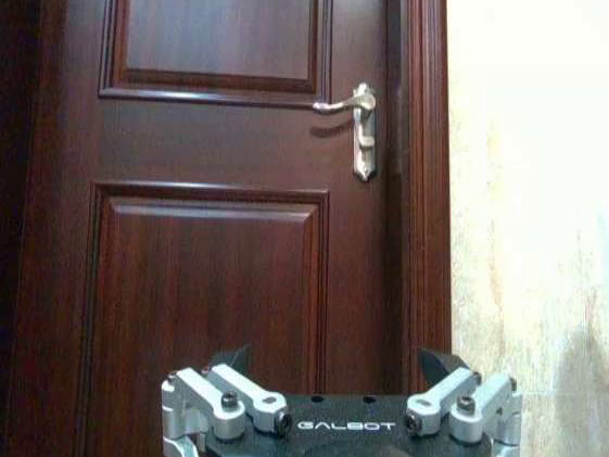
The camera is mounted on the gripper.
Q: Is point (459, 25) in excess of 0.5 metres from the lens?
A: yes
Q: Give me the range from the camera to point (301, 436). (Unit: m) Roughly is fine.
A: 0.12 metres
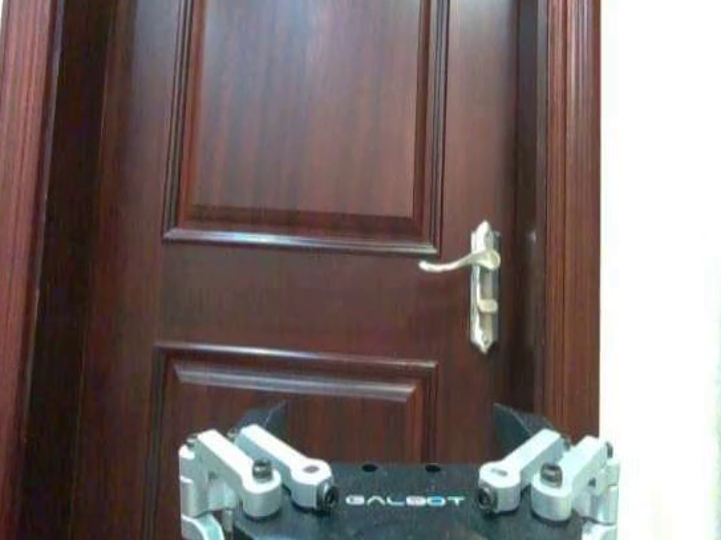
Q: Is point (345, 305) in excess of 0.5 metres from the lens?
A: yes
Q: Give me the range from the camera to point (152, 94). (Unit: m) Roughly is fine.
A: 0.72 metres
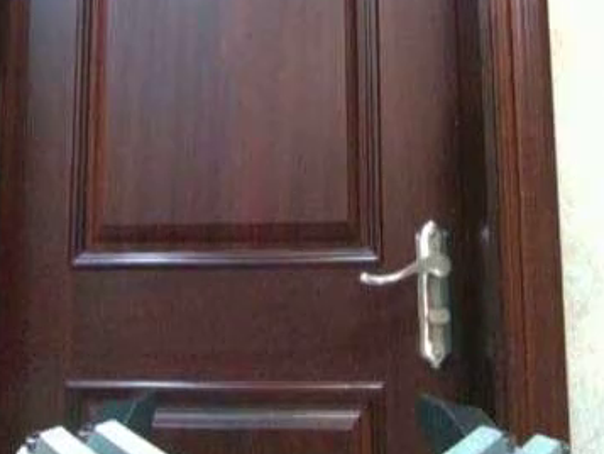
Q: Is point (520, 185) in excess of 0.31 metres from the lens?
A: yes
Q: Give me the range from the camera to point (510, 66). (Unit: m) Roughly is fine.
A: 0.68 metres
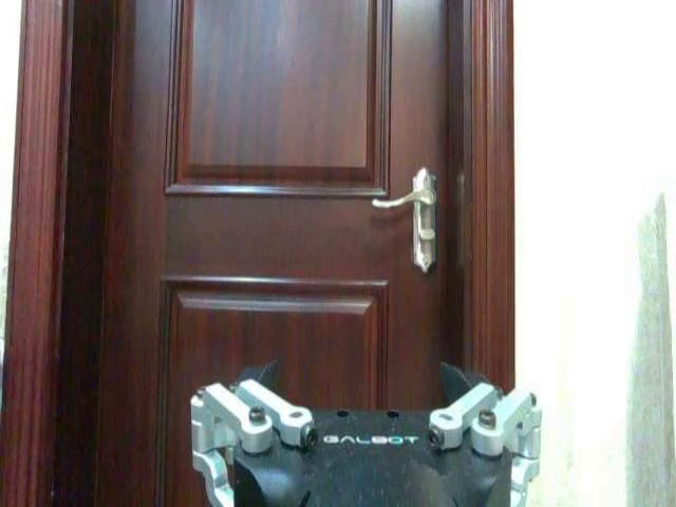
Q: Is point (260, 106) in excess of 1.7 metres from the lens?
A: no
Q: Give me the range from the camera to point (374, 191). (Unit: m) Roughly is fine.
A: 0.67 metres
